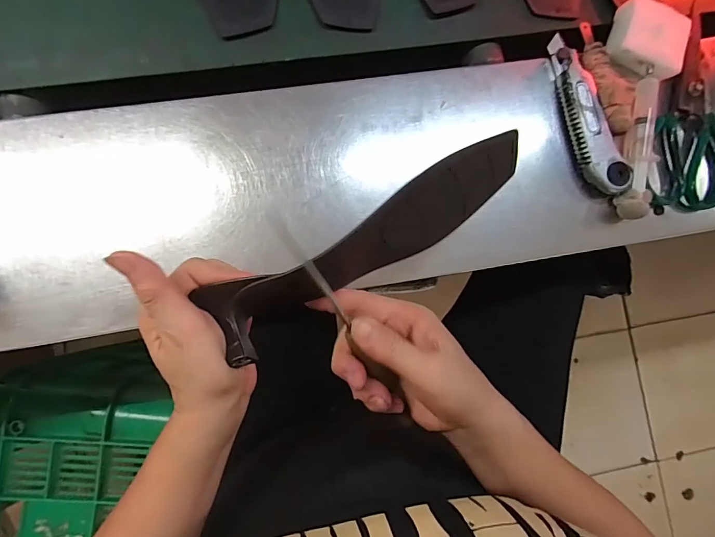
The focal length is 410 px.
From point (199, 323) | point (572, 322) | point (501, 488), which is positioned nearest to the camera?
point (199, 323)

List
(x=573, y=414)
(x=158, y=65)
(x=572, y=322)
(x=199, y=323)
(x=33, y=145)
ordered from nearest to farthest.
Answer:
(x=199, y=323), (x=33, y=145), (x=158, y=65), (x=572, y=322), (x=573, y=414)

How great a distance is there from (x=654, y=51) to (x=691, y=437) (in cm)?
136.2

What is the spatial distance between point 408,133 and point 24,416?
61.2 cm

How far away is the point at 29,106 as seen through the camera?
38.4 centimetres

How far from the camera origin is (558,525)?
23.7 centimetres

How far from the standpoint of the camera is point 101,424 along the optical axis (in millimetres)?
548

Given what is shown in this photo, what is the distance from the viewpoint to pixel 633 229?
1.413ft

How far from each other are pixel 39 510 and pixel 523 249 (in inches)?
27.16

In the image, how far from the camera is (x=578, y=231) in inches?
16.81

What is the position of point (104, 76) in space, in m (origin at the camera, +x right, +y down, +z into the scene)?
(-0.240, -0.182, 0.389)

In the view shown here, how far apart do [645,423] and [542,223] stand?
1.227 metres

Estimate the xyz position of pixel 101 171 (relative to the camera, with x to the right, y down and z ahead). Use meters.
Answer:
(-0.224, -0.085, 0.357)

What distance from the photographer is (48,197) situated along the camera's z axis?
352mm

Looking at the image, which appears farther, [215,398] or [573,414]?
[573,414]

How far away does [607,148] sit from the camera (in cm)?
39.5

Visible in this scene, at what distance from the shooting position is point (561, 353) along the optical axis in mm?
524

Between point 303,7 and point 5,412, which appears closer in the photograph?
point 303,7

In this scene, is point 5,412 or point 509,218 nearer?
point 509,218

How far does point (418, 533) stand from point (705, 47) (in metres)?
0.566

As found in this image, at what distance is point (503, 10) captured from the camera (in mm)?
442

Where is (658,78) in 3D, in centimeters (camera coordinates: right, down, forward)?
(30.1, -18.9, 41.7)

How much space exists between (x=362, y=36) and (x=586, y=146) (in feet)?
0.798
